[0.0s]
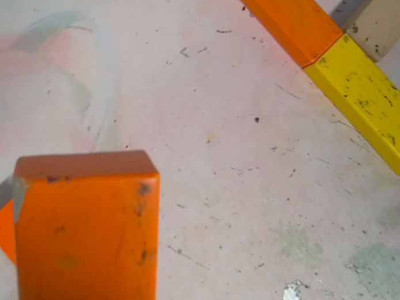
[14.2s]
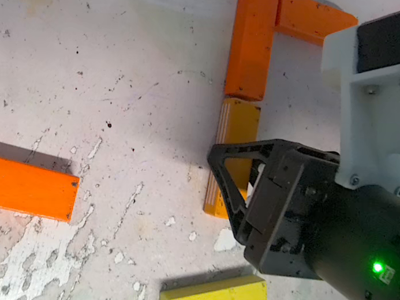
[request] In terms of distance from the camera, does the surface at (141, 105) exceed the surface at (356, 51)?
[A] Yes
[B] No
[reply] [A]
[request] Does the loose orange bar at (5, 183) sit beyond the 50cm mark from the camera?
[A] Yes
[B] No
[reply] [B]
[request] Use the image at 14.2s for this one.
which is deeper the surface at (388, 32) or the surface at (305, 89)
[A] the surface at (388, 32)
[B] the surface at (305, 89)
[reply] [B]
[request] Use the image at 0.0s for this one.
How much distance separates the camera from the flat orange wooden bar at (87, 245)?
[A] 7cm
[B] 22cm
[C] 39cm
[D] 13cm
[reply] [A]
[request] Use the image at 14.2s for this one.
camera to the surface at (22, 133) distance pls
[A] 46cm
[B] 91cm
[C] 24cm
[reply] [C]
